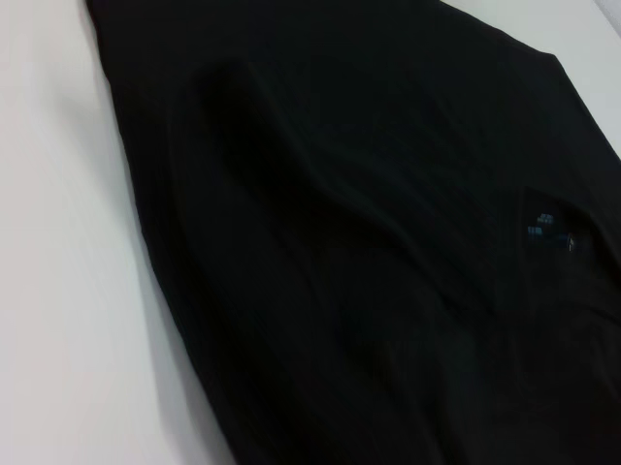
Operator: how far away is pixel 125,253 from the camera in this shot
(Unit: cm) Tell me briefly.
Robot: The camera is separated from pixel 125,253 by 20.1 centimeters.
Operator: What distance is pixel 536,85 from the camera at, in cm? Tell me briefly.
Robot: Pixel 536,85 sits 54.4 centimeters from the camera.
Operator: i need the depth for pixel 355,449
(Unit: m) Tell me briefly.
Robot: The estimated depth of pixel 355,449 from the camera is 0.207 meters.
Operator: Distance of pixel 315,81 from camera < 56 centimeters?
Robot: yes
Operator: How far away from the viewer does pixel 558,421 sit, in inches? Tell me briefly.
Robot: The camera sees pixel 558,421 at a depth of 11.3 inches.
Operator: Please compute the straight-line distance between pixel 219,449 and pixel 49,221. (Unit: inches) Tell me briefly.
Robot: Measured point to point, pixel 219,449 and pixel 49,221 are 3.5 inches apart.
